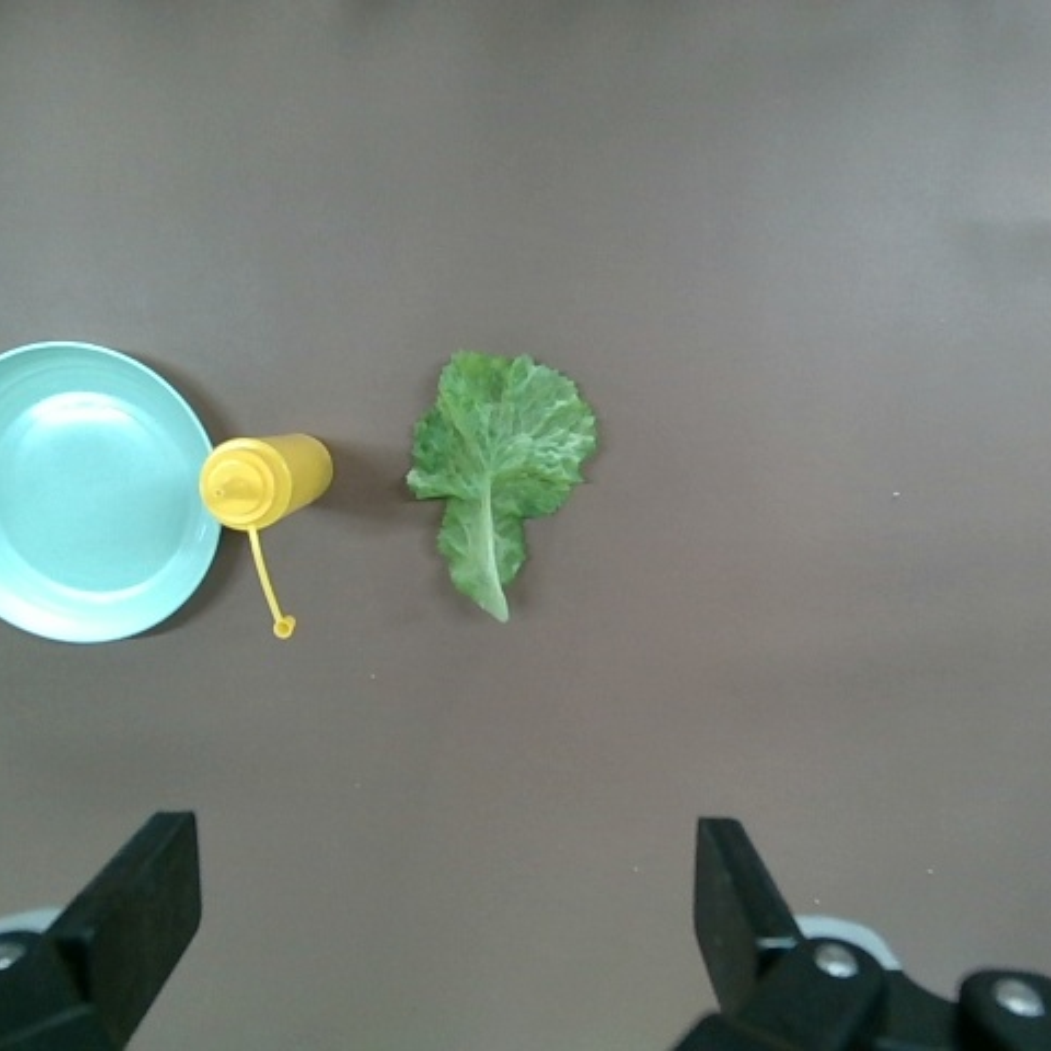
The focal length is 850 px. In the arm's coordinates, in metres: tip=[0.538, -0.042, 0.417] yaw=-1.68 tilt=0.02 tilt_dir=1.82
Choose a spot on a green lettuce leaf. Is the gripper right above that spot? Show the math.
Green lettuce leaf: pixel (509, 436)
Going straight down, the gripper lands at: (500, 544)
Gap right in the image ≈ 0.007 m
Gap up in the image ≈ 0.072 m
Image right, in the arm's axes = (cos(yaw), sin(yaw)) = (cos(-1.68), sin(-1.68)) = (-0.109, -0.994)
Image up, in the arm's axes = (-sin(yaw), cos(yaw)) = (0.994, -0.109)
Move = gap right · image right + gap up · image up = 0.007 · (-0.109, -0.994) + 0.072 · (0.994, -0.109) = (0.071, -0.015) m
Target = tip + move = (0.538, -0.042) + (0.071, -0.015) = (0.609, -0.057) m
Length of the move = √(0.071² + (-0.015)²) = 0.073 m
Lined up (within 0.02 m)? 0.073 ≥ 0.02, so no
